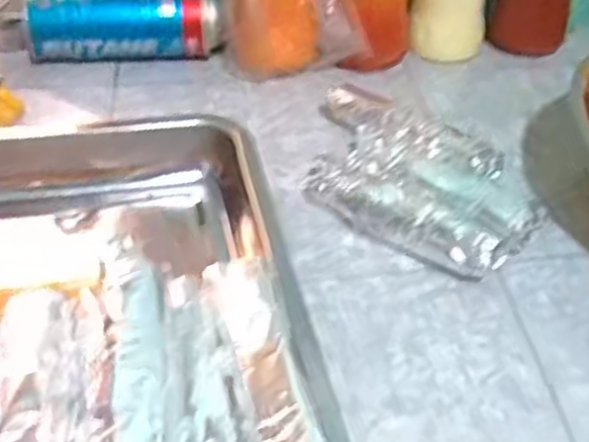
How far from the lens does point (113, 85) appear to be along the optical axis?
69.3 cm

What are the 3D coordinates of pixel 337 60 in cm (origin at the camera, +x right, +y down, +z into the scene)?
(4.1, -14.7, 69.5)

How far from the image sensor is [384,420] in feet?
1.396

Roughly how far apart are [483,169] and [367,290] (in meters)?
0.141

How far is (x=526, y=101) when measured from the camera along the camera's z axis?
0.696 metres

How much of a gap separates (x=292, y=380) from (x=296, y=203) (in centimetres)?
21.8

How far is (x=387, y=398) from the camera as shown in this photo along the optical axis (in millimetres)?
437

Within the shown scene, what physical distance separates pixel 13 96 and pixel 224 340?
375 mm

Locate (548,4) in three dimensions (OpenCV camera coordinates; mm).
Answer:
(246, -209, 727)

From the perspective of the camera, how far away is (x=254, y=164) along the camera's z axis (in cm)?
52.8

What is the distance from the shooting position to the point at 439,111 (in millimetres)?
678

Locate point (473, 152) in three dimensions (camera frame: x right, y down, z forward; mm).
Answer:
(136, -52, 570)

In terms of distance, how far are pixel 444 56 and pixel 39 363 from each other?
1.621 ft

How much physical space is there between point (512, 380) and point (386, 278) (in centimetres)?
11.0

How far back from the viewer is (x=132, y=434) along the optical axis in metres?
0.328

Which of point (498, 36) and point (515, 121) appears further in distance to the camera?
point (498, 36)

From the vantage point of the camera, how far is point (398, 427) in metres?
0.422

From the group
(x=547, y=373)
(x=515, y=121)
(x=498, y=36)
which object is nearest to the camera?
(x=547, y=373)

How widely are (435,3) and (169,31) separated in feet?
0.811

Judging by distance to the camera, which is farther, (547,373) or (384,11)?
(384,11)

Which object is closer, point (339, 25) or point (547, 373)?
point (547, 373)

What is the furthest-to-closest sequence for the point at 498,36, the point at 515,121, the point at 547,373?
1. the point at 498,36
2. the point at 515,121
3. the point at 547,373

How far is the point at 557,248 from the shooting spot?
533 mm
